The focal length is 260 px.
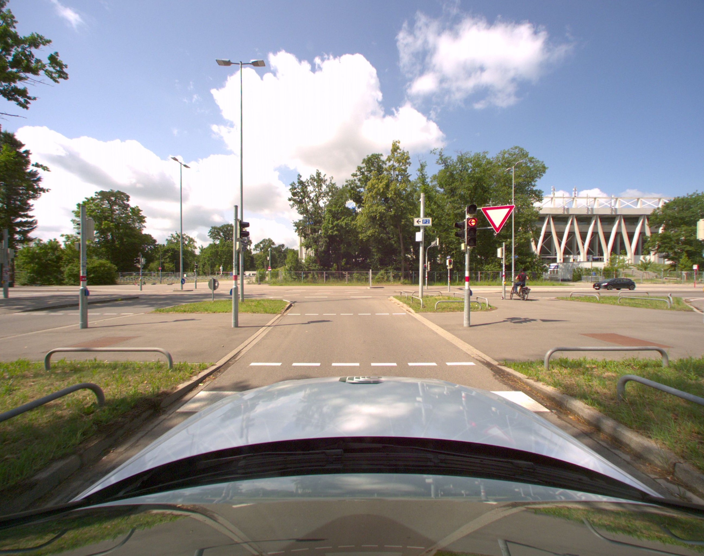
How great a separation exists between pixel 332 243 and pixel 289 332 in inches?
1584

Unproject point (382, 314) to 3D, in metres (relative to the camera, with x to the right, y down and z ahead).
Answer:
(0.96, 1.45, 10.08)

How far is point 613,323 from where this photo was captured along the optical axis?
25.5ft

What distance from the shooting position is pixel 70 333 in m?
6.91

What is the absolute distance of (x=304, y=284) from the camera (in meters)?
39.7

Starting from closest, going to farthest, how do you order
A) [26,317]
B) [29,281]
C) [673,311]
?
[26,317], [673,311], [29,281]

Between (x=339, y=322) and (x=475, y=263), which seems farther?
(x=475, y=263)

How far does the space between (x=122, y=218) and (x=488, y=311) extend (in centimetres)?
7974

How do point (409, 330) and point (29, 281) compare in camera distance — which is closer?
point (409, 330)

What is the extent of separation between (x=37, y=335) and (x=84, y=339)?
1.83 m

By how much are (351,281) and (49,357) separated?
38.1 metres

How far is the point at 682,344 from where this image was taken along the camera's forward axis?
5.47 m

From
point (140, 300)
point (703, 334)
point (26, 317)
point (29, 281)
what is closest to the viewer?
point (703, 334)

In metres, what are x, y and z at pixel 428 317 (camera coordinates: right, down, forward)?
(2.52, 1.42, 9.28)

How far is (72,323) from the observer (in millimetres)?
8517

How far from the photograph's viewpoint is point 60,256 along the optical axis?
39.5 meters

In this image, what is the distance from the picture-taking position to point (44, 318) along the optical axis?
371 inches

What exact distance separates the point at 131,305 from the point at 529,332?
16.9 m

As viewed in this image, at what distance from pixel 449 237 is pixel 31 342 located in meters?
45.6

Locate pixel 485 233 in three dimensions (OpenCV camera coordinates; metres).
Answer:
(21.87, -7.16, 44.85)

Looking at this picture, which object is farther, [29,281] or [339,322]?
[29,281]

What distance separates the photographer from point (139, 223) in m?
66.4

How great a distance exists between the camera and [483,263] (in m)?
48.4
